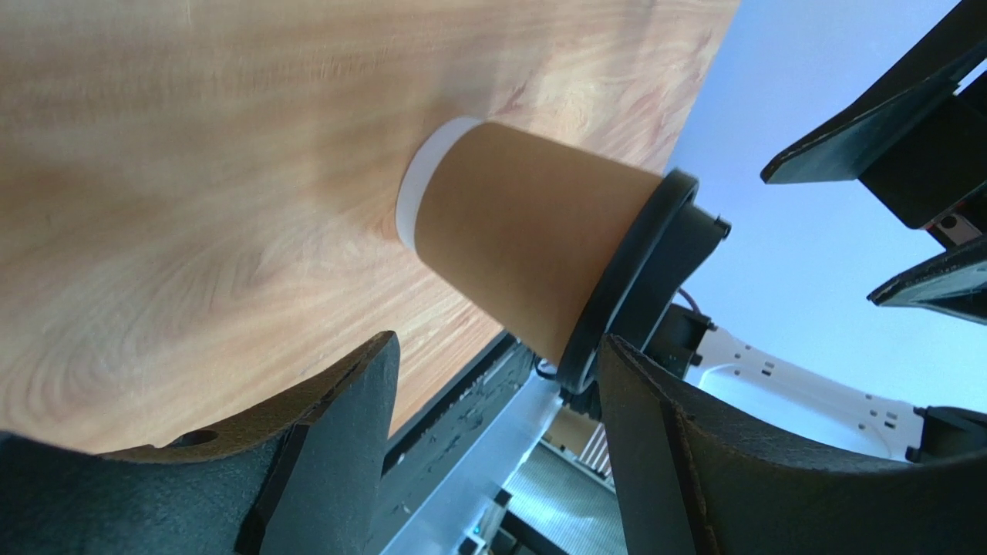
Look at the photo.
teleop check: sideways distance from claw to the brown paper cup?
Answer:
right 7 mm
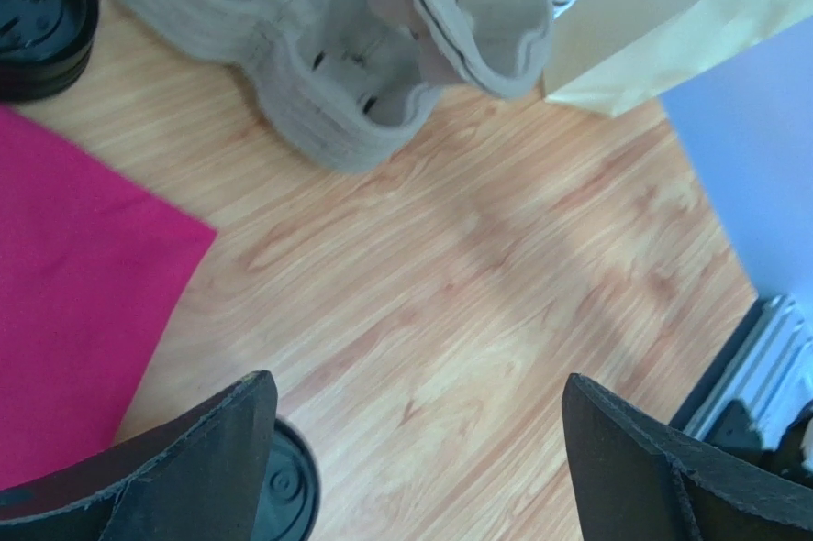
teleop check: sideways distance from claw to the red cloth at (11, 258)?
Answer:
left 221 mm
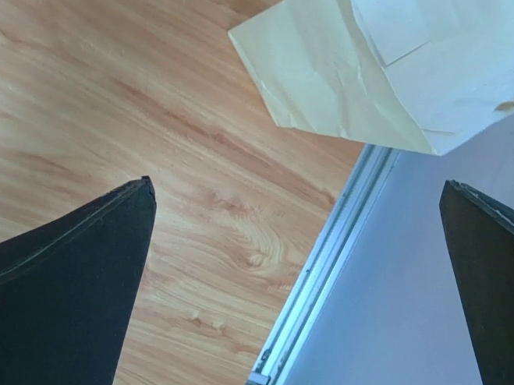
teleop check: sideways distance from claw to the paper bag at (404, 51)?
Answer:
right 54 mm
